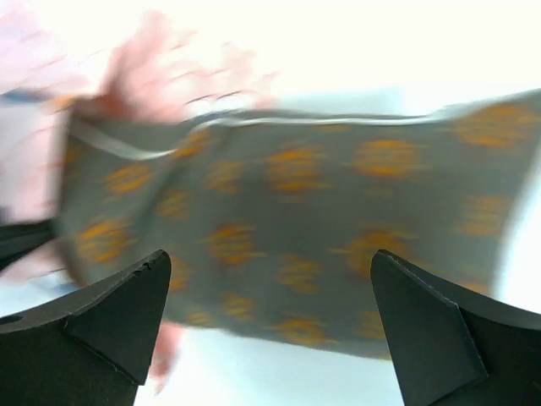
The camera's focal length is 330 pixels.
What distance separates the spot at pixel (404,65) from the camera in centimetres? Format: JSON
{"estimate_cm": 21.1}
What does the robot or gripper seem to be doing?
Handling or arranging fabric
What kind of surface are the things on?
A pale, whitish surface
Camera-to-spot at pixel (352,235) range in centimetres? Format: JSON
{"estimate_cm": 20.0}
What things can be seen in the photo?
Patterned grey-green fabric, pink fabric, white cord, dark gripper parts
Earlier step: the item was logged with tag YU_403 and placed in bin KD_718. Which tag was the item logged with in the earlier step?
The item was logged with tag YU_403.
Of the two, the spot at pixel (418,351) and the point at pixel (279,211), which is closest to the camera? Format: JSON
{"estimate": "spot at pixel (418,351)"}
